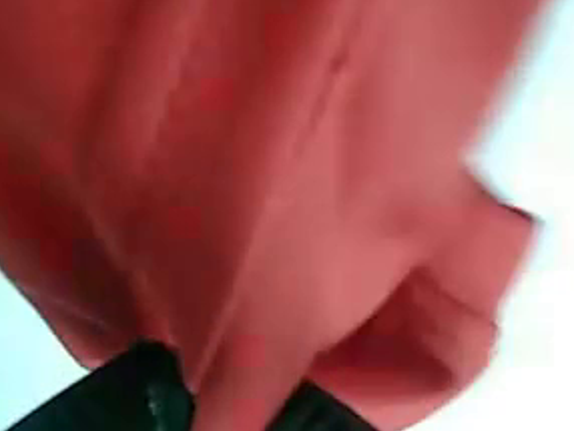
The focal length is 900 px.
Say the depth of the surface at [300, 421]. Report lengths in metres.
about 0.117 m
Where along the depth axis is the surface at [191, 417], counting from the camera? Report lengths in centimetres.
about 12.5 cm
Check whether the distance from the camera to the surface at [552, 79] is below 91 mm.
no
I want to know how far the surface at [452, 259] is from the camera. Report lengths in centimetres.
about 15.8 cm
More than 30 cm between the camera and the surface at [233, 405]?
no
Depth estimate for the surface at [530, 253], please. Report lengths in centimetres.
about 16.5 cm
